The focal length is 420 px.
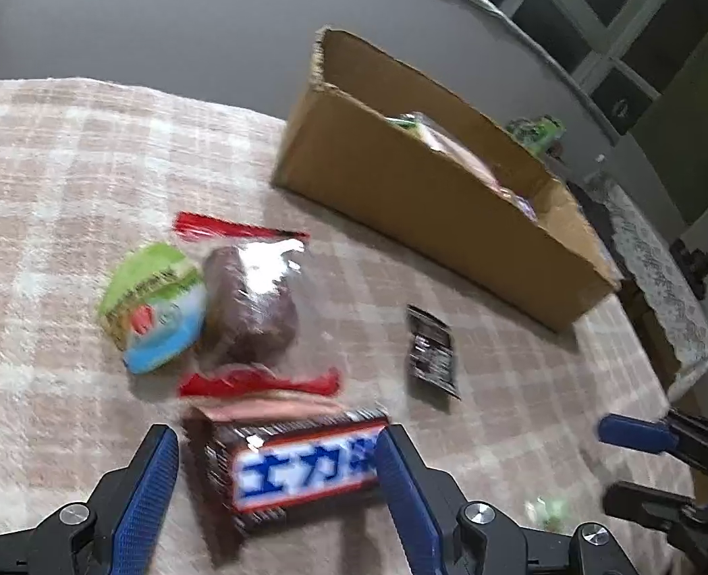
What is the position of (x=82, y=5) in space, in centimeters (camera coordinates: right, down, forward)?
(-36.1, -42.9, 40.5)

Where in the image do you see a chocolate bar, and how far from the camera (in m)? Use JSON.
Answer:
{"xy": [296, 478], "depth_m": 0.109}

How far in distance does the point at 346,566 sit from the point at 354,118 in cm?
18.5

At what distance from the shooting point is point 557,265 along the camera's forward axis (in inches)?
9.77

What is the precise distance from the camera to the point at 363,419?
13.4 centimetres

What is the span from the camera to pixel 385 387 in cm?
17.6

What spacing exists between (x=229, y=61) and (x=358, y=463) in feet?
2.18

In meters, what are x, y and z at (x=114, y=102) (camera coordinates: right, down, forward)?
(-0.132, -0.112, 0.194)

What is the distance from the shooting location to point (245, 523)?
0.316 ft

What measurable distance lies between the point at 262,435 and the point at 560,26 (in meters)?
2.20

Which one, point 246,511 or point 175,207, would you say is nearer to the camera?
point 246,511

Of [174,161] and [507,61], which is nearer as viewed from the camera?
[174,161]

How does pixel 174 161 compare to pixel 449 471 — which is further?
pixel 174 161

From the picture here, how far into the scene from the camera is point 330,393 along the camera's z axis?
0.14 meters

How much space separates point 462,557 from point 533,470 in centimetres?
15.6

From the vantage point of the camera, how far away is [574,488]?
20.8cm

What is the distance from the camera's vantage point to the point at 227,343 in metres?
0.12

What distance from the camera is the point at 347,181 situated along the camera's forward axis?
21.5cm
